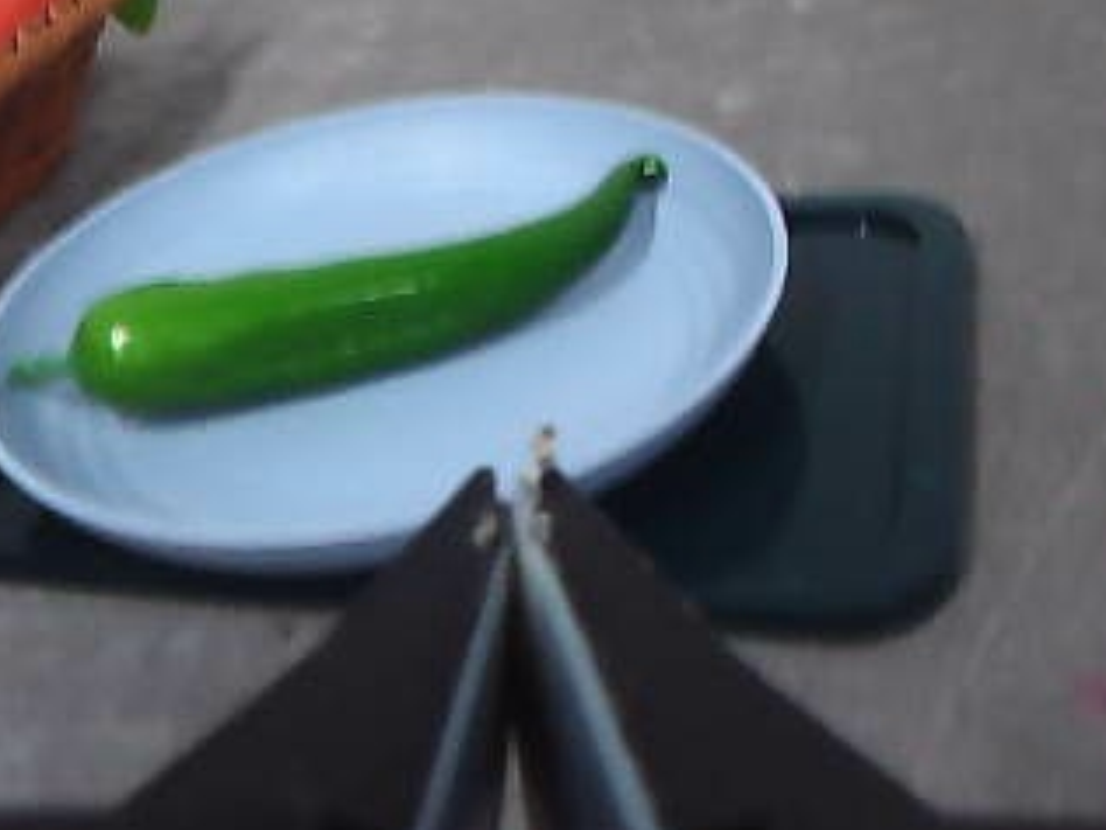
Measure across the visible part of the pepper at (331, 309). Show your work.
True size ≈ 13.8 cm
Edge pixels: (74, 377), (615, 236)
Size in the image = √((615 - 74)² + (377 - 236)²) = 559 px
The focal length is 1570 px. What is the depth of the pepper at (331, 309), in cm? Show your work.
Depth = focal length · true size / size in the image = 1570 · 13.8 / 559 = 38.8 cm
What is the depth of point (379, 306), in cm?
37.6
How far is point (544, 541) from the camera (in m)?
0.11
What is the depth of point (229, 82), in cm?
58.5
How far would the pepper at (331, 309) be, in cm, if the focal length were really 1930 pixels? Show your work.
Depth = focal length · true size / size in the image = 1930 · 13.8 / 559 = 47.6 cm
